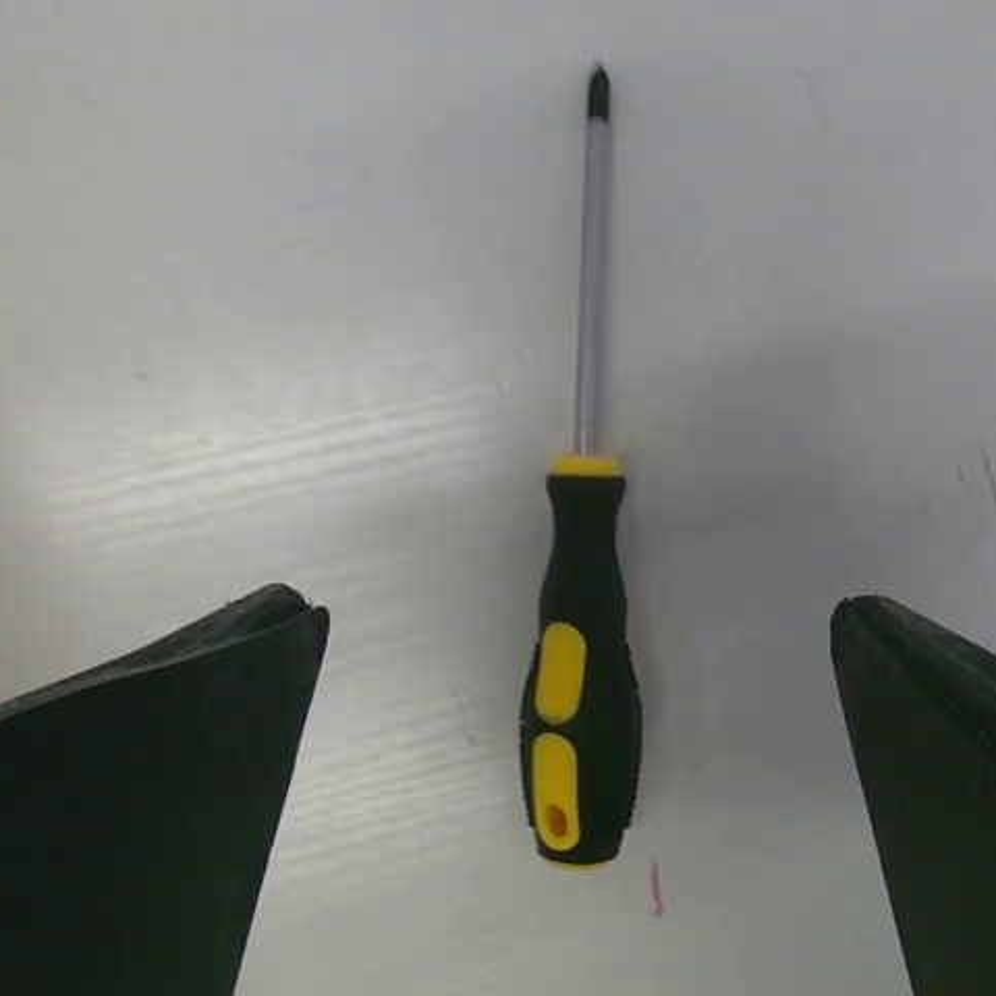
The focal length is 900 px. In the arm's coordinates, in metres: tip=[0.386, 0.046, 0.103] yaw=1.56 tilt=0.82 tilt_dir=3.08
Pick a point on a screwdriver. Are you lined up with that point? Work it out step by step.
Screwdriver: pixel (584, 469)
Where the gripper would land, going straight down: (562, 553)
Error right in the image ≈ 0.006 m
Error up in the image ≈ 0.020 m
Image right, in the arm's axes = (cos(yaw), sin(yaw)) = (cos(1.56), sin(1.56)) = (0.011, 1.000)
Image up, in the arm's axes = (-sin(yaw), cos(yaw)) = (-1.000, 0.011)
Move = error right × image right + error up × image up = 0.006 × (0.011, 1.000) + 0.020 × (-1.000, 0.011) = (-0.020, 0.006) m
Goal = tip + move = (0.386, 0.046) + (-0.020, 0.006) = (0.366, 0.052) m
Distance to move = √((-0.020)² + 0.006²) = 0.021 m
Lined up (within 0.02 m)? 0.021 ≥ 0.02, so no
